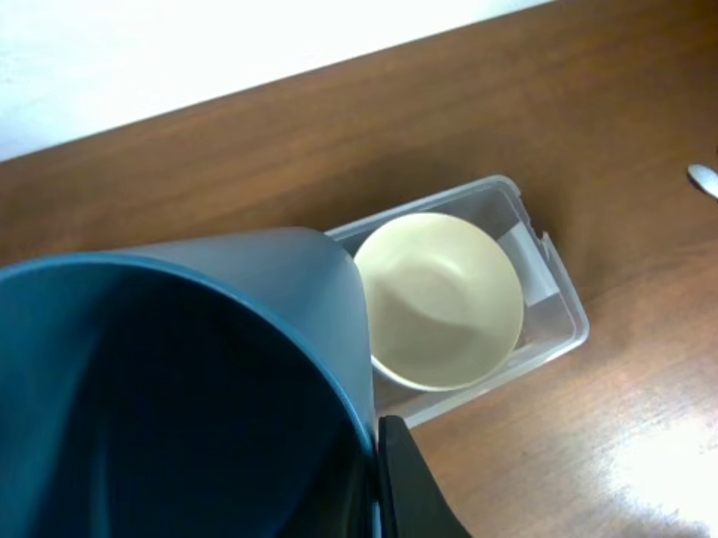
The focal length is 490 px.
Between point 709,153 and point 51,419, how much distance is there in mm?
798

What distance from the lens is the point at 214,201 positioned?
556 mm

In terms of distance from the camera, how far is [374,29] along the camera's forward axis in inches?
24.03

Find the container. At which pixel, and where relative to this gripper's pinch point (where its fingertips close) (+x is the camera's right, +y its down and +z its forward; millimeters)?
(563,292), offset (199, -11, 377)

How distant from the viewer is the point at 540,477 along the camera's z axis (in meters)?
0.50

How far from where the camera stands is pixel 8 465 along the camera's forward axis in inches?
4.20

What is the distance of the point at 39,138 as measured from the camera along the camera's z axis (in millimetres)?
542

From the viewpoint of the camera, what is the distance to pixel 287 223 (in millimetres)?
553

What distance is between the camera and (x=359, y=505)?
0.07 meters

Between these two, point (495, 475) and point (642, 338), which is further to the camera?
point (642, 338)

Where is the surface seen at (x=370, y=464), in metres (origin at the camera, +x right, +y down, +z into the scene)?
(0.002, 0.030, 0.076)

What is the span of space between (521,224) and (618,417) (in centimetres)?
24.4

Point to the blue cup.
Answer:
(138,390)

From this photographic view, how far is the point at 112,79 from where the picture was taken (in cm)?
51.3

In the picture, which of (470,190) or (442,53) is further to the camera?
(442,53)

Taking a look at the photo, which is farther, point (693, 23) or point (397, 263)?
point (693, 23)

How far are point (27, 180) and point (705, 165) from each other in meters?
0.85

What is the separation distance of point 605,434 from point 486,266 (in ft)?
0.76

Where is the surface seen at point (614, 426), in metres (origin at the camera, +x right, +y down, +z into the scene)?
(0.281, 0.173, 0.520)
